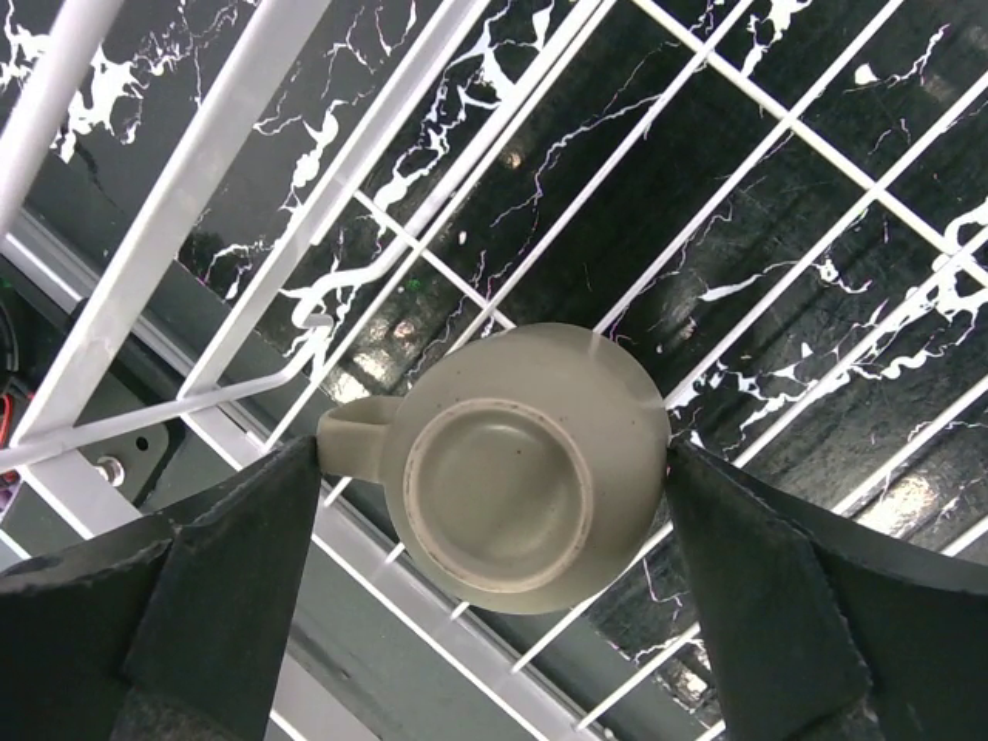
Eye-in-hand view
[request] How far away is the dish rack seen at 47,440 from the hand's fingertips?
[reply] 10.3 centimetres
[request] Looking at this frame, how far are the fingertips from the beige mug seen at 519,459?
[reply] 3.0 centimetres
